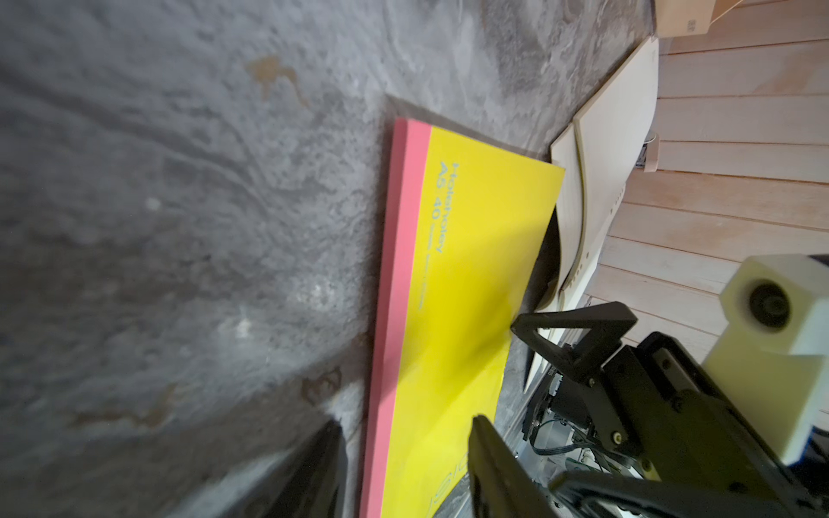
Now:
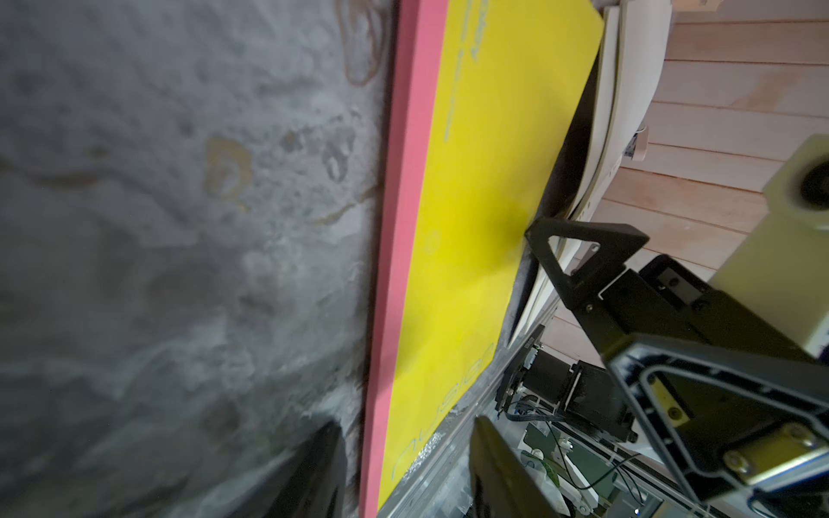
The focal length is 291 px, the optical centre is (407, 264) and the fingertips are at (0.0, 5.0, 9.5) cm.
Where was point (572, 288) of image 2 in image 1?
[571, 365]
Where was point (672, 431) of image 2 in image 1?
out of view
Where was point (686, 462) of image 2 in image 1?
out of view
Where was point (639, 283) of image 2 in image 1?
[634, 362]
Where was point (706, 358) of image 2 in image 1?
[633, 494]
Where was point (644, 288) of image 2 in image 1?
[638, 369]
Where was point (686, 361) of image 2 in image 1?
[614, 496]
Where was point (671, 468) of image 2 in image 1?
out of view
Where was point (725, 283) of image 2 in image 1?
[714, 371]
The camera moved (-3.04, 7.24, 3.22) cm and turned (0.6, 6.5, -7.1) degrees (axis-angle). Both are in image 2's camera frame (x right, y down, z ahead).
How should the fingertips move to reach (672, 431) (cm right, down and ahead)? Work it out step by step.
Match in image 1: out of view, so can't triangulate
Depth by eye ≈ 10.6 cm
Right of the camera ≈ 9.7 cm
Down from the camera ≈ 5.7 cm
Offset = (right, down, depth) − fingertips = (9.7, 5.7, 10.6) − (0.0, 5.0, 9.5) = (9.7, 0.7, 1.1) cm
Between the fingers? no
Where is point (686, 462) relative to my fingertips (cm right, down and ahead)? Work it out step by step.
Match in image 1: out of view, so can't triangulate
Depth by eye ≈ 11.4 cm
Right of the camera ≈ 11.0 cm
Down from the camera ≈ 7.3 cm
Offset = (right, down, depth) − fingertips = (11.0, 7.3, 11.4) − (0.0, 5.0, 9.5) = (11.0, 2.3, 1.9) cm
Between the fingers? no
